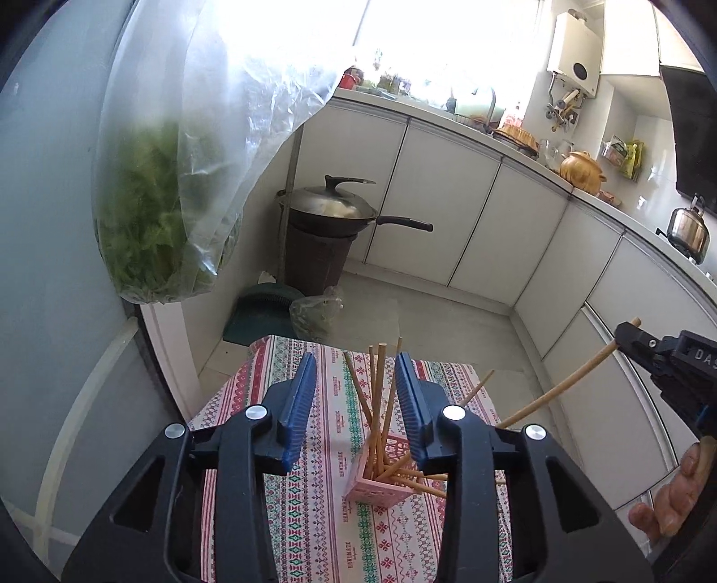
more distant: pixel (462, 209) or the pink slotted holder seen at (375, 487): pixel (462, 209)
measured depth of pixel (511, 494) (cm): 5.5
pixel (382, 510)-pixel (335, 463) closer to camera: pixel (382, 510)
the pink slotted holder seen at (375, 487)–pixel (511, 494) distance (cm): 25.4
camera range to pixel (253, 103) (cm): 10.6
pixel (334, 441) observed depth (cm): 37.5
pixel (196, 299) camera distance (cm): 57.7
